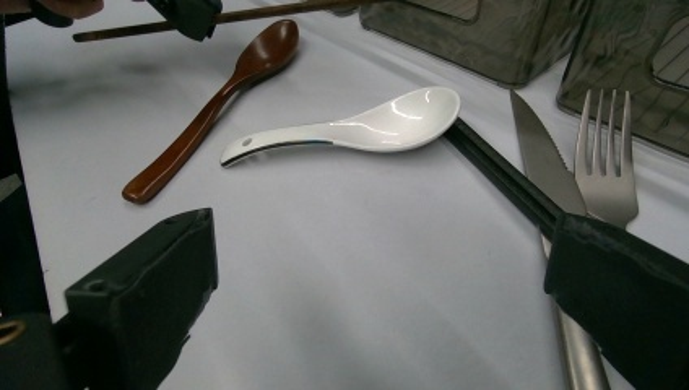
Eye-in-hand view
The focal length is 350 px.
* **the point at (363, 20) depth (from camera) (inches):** 11.2
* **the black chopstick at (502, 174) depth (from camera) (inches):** 6.5
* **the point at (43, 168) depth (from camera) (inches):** 9.0
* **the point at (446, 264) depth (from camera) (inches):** 5.7
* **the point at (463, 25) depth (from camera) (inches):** 8.3
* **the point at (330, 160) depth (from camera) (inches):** 7.7
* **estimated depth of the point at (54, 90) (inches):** 11.8
